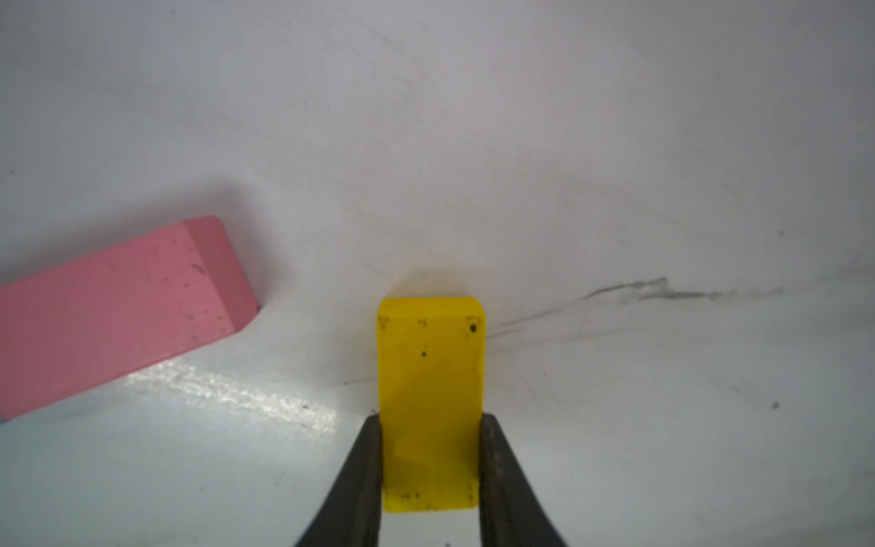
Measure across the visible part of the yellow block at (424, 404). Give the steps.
Physical size ≈ 2.8 cm
Edge pixels: (380, 405), (482, 404)
Apparent size = √((482 − 380)² + (405 − 404)²) = 102 px
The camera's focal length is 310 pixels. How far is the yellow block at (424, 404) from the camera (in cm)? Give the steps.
Distance = focal length × physical size / apparent size = 310 × 2.8 / 102 = 8.5 cm
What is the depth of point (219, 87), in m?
0.08
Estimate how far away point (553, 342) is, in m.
0.11
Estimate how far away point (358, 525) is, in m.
0.06
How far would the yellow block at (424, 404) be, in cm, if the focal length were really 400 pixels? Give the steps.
Distance = focal length × physical size / apparent size = 400 × 2.8 / 102 = 11.0 cm
